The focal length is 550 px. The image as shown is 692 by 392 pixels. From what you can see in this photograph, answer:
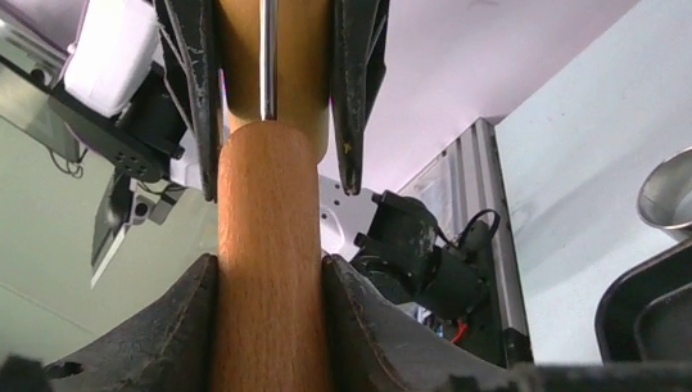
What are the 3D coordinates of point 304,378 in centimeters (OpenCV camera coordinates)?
(-0.8, 3.4, 10.3)

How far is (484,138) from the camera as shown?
0.774 metres

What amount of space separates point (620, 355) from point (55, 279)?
1397 millimetres

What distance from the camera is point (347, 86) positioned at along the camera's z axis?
174mm

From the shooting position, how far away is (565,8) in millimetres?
709

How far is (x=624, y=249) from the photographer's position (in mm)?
477

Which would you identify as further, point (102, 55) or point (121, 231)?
point (121, 231)

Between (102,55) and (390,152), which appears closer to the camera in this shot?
(102,55)

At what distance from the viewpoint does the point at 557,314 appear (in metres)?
0.499

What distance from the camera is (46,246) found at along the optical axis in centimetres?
133.9

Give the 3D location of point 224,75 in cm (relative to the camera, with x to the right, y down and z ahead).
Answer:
(-4.1, -4.0, 18.1)

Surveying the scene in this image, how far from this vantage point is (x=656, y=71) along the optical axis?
57.1cm

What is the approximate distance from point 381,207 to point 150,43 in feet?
0.857

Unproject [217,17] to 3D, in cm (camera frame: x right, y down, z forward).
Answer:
(-4.1, -5.7, 17.3)

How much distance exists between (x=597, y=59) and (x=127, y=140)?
0.523 metres

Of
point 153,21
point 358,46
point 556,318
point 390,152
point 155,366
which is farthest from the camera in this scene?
point 390,152

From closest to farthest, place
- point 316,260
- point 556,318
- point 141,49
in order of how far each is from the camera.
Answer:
point 316,260 → point 141,49 → point 556,318

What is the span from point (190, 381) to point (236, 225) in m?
0.041

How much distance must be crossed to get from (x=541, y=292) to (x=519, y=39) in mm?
360

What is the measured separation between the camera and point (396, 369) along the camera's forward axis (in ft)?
0.261

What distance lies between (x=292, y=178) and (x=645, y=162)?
0.467 m

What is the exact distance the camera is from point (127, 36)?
375mm

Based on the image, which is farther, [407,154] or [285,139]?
[407,154]
